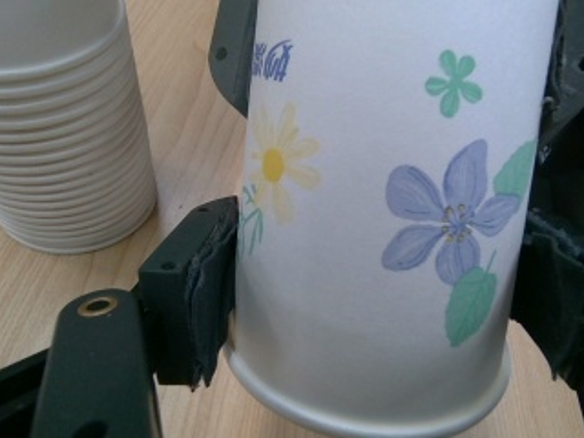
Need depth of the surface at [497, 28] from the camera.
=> Approximately 5.4 centimetres.
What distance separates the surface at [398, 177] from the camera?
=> Approximately 6.0 centimetres.
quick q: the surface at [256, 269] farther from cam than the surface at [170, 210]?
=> No.
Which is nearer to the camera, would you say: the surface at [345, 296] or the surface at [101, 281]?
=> The surface at [345, 296].
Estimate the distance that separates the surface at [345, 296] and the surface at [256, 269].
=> Approximately 1.9 centimetres.
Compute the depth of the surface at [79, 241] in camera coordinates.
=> Approximately 18.6 centimetres.
